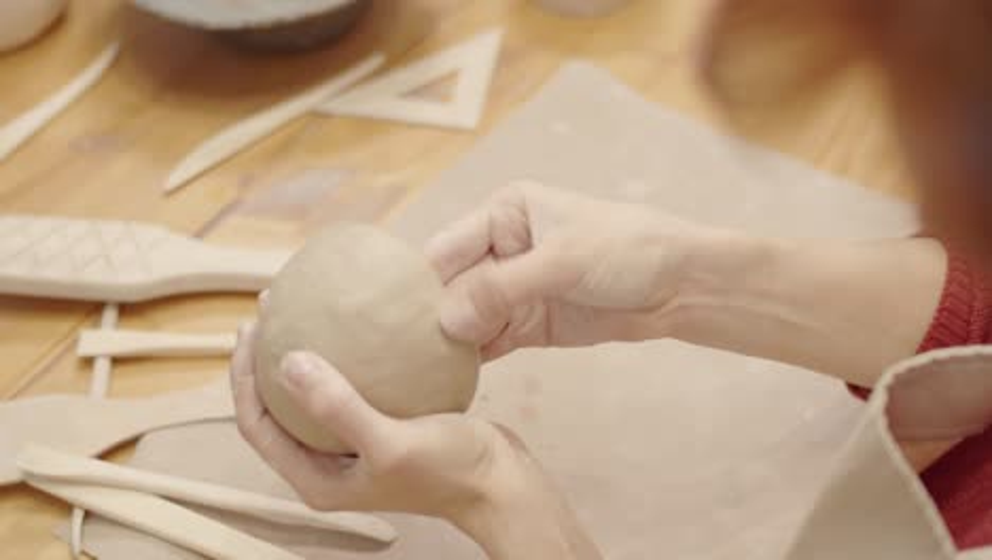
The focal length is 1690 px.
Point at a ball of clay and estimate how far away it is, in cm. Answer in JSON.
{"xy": [363, 329], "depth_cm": 77.1}
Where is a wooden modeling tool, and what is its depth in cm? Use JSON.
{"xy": [196, 493], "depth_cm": 85.1}
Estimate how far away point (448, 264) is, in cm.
85.2
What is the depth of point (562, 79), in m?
1.090
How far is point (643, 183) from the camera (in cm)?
102.7
